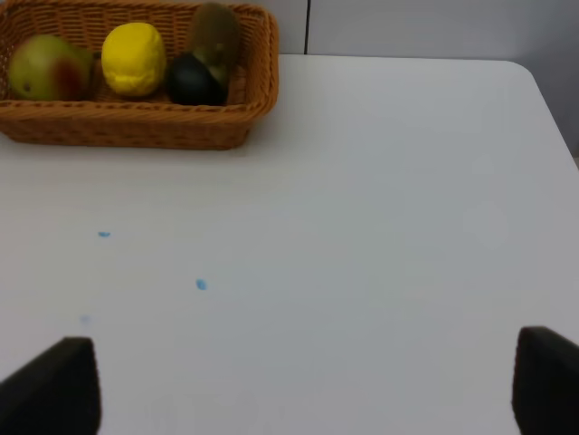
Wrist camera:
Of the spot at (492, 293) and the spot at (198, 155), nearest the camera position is the spot at (492, 293).
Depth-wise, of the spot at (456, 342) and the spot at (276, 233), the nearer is the spot at (456, 342).
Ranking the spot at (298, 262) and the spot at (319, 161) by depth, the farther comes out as the spot at (319, 161).
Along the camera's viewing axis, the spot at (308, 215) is 49.3 centimeters out.
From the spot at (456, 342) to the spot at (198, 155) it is 29.4 centimeters.
